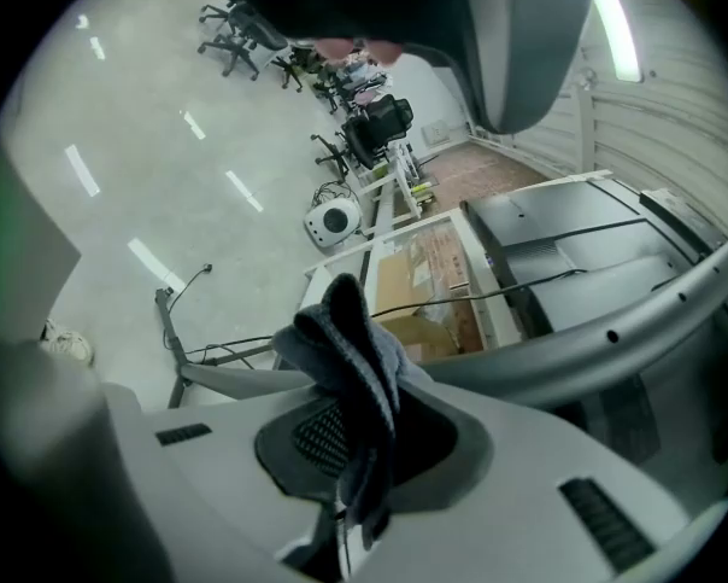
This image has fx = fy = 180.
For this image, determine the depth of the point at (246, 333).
869 mm.
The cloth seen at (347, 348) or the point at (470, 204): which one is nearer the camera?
The cloth seen at (347, 348).
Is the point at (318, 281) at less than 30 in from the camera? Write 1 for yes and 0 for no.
0
